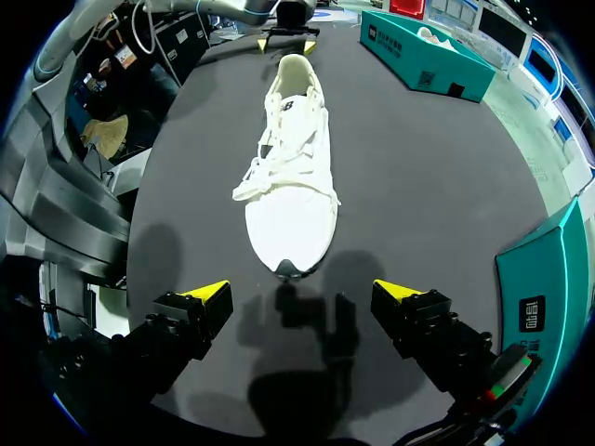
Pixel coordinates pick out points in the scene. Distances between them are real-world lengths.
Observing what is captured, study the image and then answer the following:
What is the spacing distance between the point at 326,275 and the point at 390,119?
0.294m

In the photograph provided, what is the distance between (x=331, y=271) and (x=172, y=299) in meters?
0.181

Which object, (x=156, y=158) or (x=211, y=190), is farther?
(x=156, y=158)

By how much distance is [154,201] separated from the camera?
0.282 m

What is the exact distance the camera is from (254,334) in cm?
19.6

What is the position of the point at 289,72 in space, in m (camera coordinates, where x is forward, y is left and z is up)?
(0.233, 0.018, 0.206)

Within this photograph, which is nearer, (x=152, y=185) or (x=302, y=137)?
(x=302, y=137)

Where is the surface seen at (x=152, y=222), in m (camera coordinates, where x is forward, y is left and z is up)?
(0.265, 0.255, -0.015)

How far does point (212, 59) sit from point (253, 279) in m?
0.785

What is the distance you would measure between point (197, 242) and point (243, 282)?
0.089 meters

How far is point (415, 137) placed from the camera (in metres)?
0.288

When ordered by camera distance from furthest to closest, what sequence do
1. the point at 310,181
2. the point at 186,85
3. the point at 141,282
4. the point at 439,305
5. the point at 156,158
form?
the point at 186,85, the point at 156,158, the point at 141,282, the point at 310,181, the point at 439,305

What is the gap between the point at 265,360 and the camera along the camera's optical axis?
18.2cm

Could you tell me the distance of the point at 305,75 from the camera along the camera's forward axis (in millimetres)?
241

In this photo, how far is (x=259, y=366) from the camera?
0.179m

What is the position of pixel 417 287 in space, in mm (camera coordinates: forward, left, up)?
(200, -143, -92)

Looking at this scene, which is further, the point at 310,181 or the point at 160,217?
the point at 160,217

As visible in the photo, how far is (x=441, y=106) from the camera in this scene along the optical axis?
0.325 m

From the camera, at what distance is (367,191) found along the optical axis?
0.255 metres

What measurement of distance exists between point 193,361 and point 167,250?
16.9 centimetres

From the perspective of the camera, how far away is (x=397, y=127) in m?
0.299

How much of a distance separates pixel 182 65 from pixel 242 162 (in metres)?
2.117

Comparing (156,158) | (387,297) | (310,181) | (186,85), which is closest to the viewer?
(387,297)
